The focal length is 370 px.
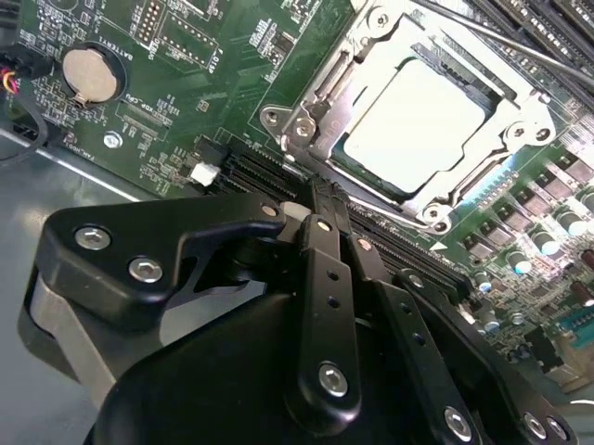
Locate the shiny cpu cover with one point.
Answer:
(328, 120)

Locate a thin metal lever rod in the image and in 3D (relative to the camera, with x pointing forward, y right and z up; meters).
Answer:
(520, 46), at (0.127, 0.078, 0.061)

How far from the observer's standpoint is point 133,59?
5.45 inches

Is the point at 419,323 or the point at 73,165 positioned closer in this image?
the point at 419,323

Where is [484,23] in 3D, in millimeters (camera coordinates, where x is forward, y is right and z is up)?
(125, 65, 68)

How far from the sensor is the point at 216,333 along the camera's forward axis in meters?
0.069

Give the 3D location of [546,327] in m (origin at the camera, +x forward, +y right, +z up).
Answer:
(0.211, 0.145, -0.062)

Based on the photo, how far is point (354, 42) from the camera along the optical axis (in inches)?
4.99

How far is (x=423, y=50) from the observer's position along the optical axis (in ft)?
0.418

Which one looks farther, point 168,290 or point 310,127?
point 310,127

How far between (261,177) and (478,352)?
105mm

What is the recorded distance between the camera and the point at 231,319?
0.244ft

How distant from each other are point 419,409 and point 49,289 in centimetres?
7.2

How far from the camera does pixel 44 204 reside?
139 millimetres

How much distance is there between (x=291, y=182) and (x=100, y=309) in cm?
10.7

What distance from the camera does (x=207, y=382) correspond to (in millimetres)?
60

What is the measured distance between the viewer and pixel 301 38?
0.431ft

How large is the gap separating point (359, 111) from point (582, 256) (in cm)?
13.7

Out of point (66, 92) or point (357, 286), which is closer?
point (357, 286)

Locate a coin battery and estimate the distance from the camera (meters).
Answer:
(90,74), 0.136 meters
